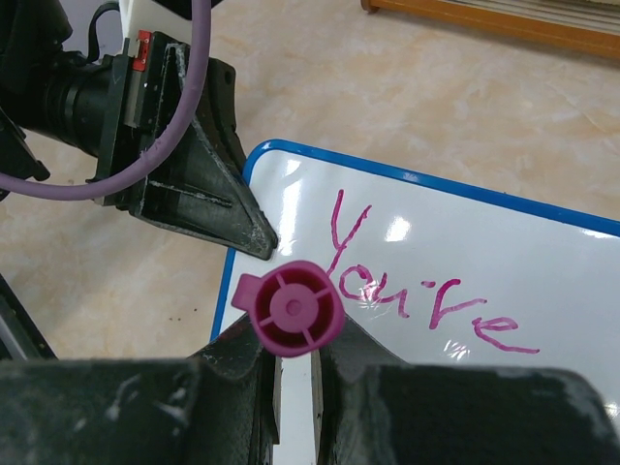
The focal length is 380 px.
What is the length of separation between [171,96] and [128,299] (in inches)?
8.47

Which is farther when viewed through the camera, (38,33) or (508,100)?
(508,100)

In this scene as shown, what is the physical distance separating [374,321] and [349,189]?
2.65 inches

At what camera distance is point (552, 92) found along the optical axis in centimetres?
35.0

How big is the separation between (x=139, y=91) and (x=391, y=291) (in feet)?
0.546

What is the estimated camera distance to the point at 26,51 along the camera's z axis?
209 millimetres

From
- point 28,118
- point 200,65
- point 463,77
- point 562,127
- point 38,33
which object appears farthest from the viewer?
point 463,77

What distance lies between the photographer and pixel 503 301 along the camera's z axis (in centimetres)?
16.4

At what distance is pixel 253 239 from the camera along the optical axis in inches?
8.36

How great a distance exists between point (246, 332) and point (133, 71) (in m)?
0.169

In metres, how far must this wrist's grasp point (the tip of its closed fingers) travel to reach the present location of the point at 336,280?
0.053

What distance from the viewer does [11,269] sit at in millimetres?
392

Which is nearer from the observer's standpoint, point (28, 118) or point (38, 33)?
point (38, 33)

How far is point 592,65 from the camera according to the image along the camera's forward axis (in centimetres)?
35.3

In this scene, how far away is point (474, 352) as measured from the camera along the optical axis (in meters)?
0.171

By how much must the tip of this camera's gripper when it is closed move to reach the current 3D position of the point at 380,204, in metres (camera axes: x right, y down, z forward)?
(0.038, -0.035, 0.036)

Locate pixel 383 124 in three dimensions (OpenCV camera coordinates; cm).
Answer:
(7.2, -11.0, 37.5)

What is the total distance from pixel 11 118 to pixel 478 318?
0.978 feet

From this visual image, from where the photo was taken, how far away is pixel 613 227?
0.479 feet

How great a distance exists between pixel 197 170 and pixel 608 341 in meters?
0.211

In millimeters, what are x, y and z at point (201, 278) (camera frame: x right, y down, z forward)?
(-97, 38, 339)

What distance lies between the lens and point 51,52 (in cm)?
22.0

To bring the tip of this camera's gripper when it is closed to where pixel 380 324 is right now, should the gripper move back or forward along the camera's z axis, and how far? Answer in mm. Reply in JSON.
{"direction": "forward", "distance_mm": 41}

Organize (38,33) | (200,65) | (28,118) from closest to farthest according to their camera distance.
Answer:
(200,65) < (38,33) < (28,118)

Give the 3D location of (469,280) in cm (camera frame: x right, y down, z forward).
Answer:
(7.2, 2.0, 17.0)

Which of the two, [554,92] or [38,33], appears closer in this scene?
[38,33]

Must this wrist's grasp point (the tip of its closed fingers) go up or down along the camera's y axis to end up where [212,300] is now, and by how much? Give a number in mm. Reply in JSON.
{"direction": "down", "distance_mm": 36}
